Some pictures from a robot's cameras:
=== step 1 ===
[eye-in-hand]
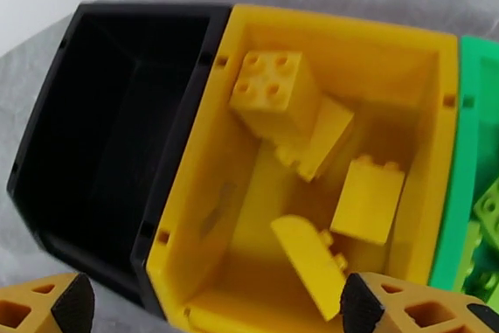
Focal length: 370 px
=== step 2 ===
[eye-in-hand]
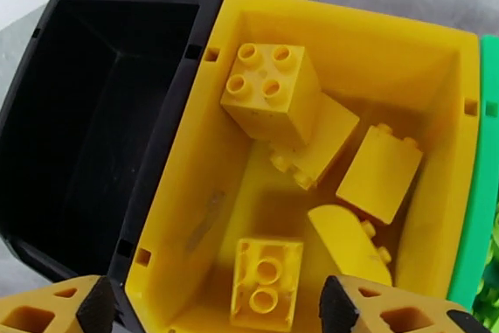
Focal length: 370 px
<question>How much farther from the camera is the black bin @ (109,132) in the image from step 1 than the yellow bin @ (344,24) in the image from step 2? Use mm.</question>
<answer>140 millimeters</answer>
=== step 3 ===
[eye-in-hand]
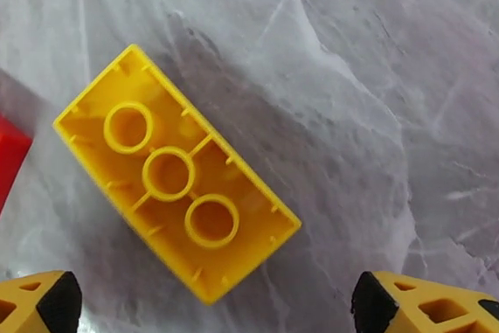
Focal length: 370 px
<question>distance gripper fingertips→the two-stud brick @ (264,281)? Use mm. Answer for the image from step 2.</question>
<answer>~78 millimeters</answer>
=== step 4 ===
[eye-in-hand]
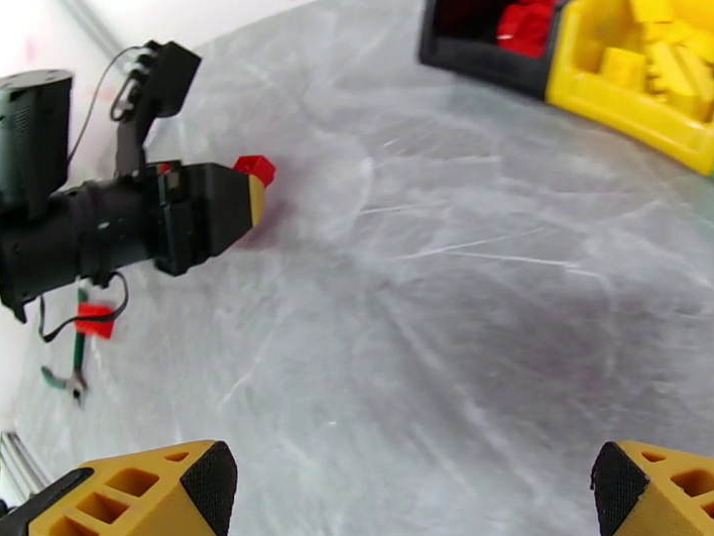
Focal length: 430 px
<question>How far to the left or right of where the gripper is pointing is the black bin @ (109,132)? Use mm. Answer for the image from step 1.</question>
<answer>Left by 85 millimeters</answer>
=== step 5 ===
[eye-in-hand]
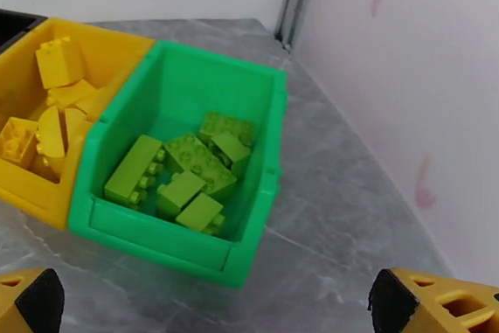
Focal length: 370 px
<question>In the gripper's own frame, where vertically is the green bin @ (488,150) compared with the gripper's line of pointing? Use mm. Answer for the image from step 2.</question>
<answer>Up by 22 millimeters</answer>
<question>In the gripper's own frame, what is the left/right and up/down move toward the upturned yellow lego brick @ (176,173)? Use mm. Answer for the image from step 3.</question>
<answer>Left by 12 millimeters / up by 29 millimeters</answer>
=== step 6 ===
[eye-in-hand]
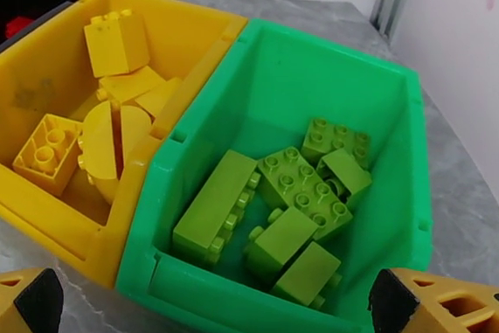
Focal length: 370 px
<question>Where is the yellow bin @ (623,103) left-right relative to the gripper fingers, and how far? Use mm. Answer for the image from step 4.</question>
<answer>Right by 128 millimeters</answer>
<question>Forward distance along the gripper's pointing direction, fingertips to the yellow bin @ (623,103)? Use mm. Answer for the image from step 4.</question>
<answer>~185 millimeters</answer>
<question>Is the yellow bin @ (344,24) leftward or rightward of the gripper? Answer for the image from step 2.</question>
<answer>Right</answer>
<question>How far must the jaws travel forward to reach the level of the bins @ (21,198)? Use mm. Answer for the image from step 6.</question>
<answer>~69 millimeters</answer>
